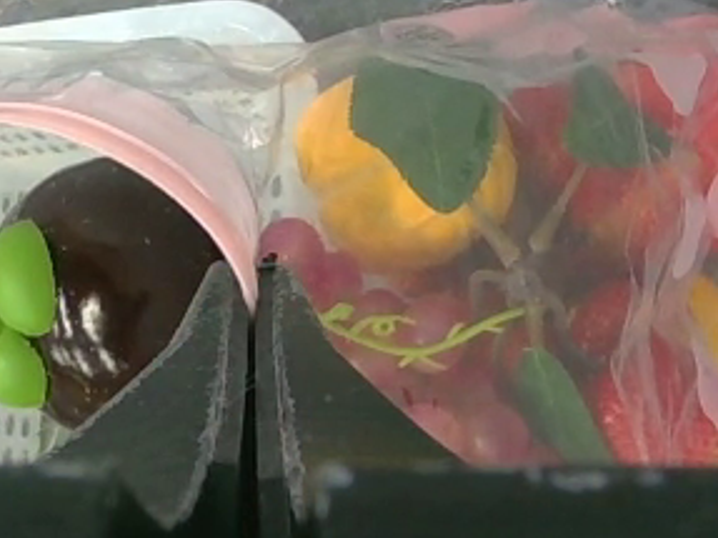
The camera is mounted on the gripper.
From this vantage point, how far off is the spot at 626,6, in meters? It's 0.381 meters away.
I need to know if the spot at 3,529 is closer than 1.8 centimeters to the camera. No.
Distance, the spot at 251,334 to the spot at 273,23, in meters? Best guess: 0.239 meters.
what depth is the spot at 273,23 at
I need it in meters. Close to 0.335 meters.
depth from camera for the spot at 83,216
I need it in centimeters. The depth is 21.1 centimeters.
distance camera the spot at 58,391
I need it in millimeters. It's roughly 217 millimeters from the lens.
